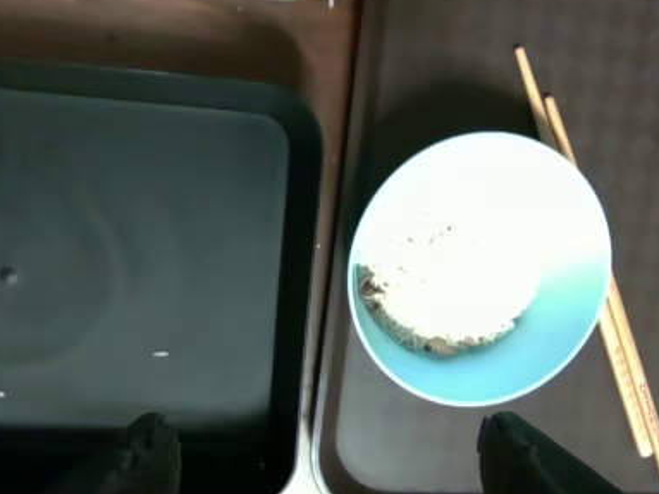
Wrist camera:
Q1. The spot at 214,16 closer than the spot at 167,475?
A1. no

Q2. Roughly how far is the spot at 628,427 from the spot at 167,475 in the actual scene?
A2. 30.7 cm

Q3. I'd like to know the distance between the spot at 42,290 and the spot at 594,138.
A3. 28.3 cm

Q4. What's the z-distance of the spot at 628,427 from the camera?
A4. 32.1 cm

Q5. Which is more close to camera, the spot at 143,472 or the spot at 594,138?
A5. the spot at 143,472

Q6. Give me the depth of the spot at 42,290.
A6. 25.6 cm

Q7. Where along the depth axis is the spot at 535,183, counting from the camera?
A7. 25.4 cm

